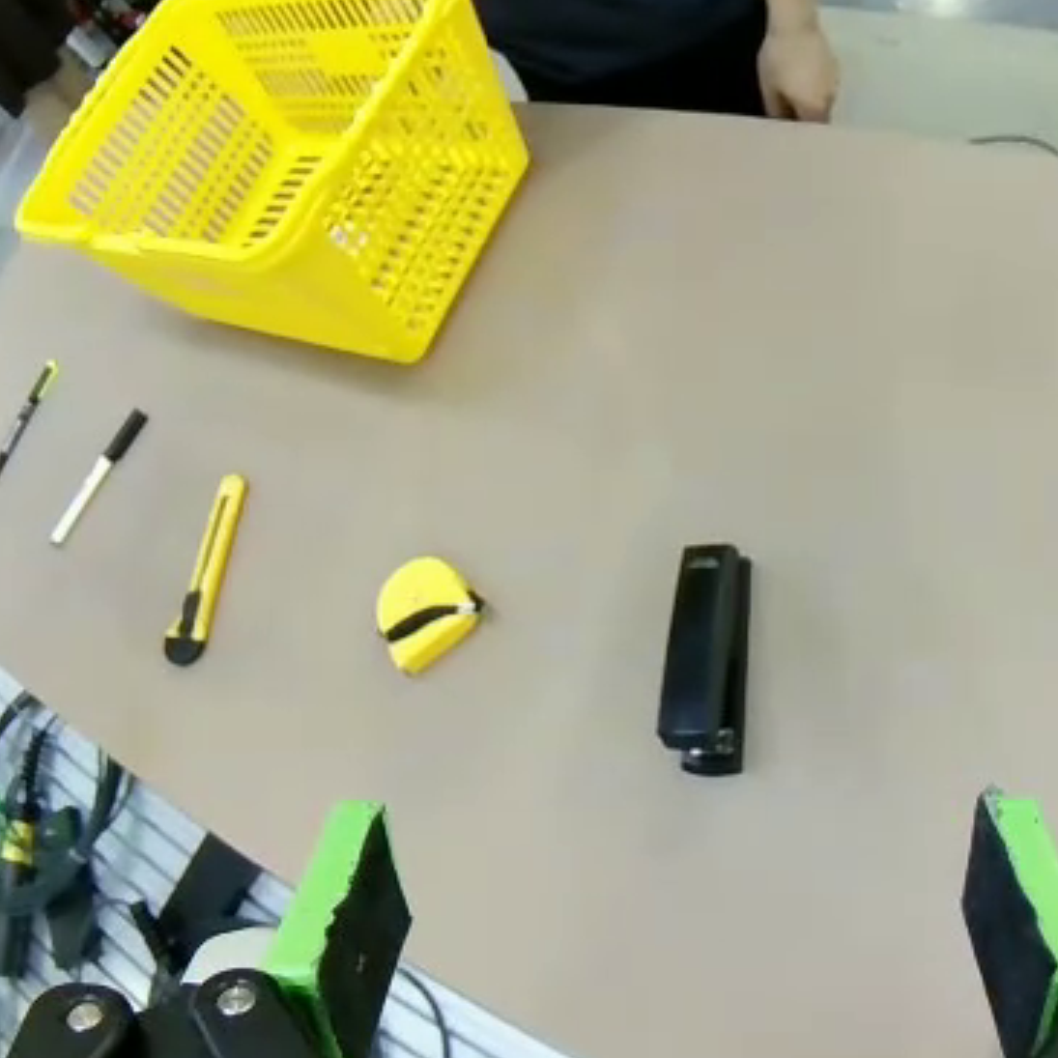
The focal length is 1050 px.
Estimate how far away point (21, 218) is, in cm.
68.2
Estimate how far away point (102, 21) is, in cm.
261.6
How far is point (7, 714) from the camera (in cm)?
91.3
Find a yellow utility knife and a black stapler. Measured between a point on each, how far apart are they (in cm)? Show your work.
Yellow utility knife: at (186, 642), depth ≈ 68.7 cm
Black stapler: at (708, 642), depth ≈ 52.8 cm
Gap in the image plane ≈ 36.2 cm
Depth gap = 68.7 - 52.8 = 15.9 cm
Distance = √(gap in the image plane² + depth gap²) = √(36.2² + 15.9²) = 39.5 cm
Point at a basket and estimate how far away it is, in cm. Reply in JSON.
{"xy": [239, 157], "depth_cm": 84.1}
